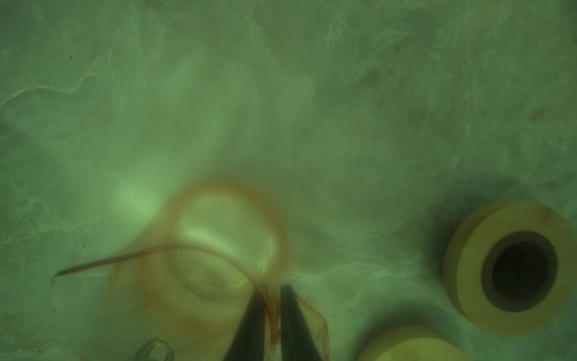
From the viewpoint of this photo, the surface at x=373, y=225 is 0.171 m away.
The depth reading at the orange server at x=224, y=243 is 0.165 m.
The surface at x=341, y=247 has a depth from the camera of 0.171 m.
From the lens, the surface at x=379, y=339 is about 0.162 m away.
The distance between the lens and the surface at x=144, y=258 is 0.164 m.
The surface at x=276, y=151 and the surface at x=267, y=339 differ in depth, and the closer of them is the surface at x=267, y=339.
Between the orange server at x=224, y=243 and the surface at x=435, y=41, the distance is 0.227 m.
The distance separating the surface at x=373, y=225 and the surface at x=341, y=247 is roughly 0.032 m.
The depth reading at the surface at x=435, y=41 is 0.161 m.
